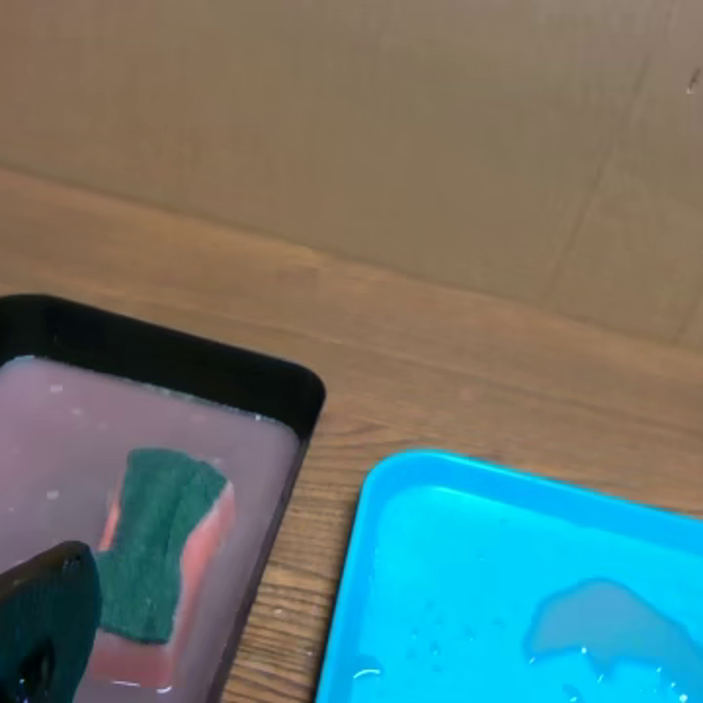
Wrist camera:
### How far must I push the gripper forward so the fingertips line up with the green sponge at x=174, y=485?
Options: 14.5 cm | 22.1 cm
14.5 cm

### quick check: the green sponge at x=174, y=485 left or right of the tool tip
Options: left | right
left

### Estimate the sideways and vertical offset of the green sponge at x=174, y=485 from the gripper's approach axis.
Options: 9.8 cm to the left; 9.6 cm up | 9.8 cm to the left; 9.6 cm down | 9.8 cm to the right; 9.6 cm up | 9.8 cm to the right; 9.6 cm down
9.8 cm to the left; 9.6 cm down

